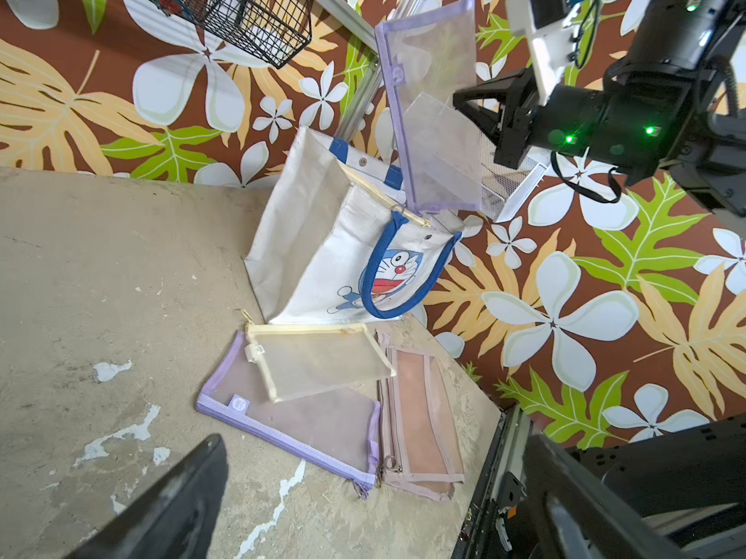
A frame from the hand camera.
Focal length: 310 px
Should the robot shift its gripper right or left to close the space between the gripper and the purple pouch at pixel (324, 426)?
1: left 2: right
Answer:
1
As pictured, are the gripper fingers to the right or the left of the blue handle at pixel (398, 220)?
1: right 2: left
Answer:
2
Which sideways direction, as seen in the image, moves the gripper away from the canvas bag at pixel (339, 243)?
1: left 2: right
Answer:
2
Quick one: down or up in the image to get the gripper lined up with the pink pouch at pixel (420, 466)?
1: down 2: up
Answer:
1
Hey, can you tell whether the pink pouch at pixel (420, 466) is left or right of the gripper in this picture?
1: left 2: right
Answer:
2
Image-space vertical direction of the blue handle at pixel (398, 220) relative to the purple pouch at pixel (324, 426): up or down?
1: down 2: up
Answer:
2
